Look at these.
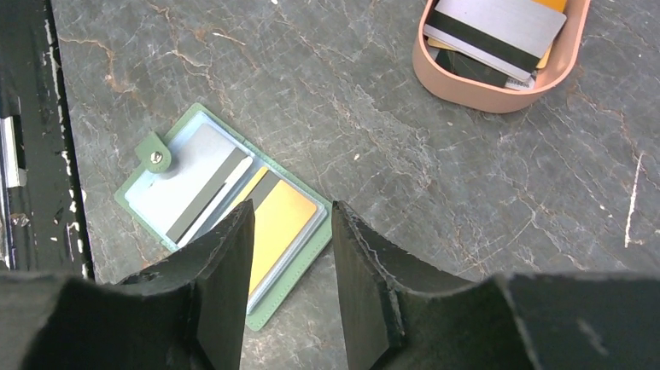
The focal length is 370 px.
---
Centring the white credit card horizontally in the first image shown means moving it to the left.
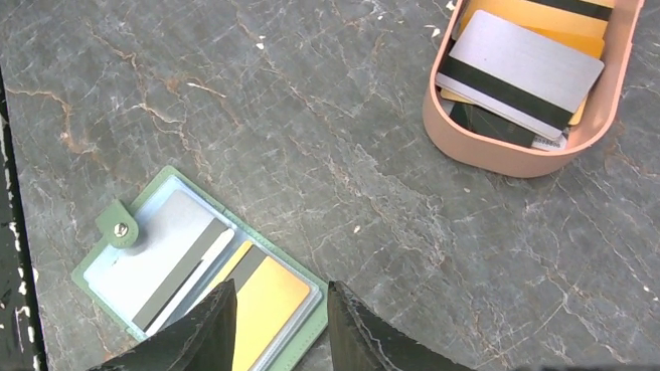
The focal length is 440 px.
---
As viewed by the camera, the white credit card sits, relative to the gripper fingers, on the right.
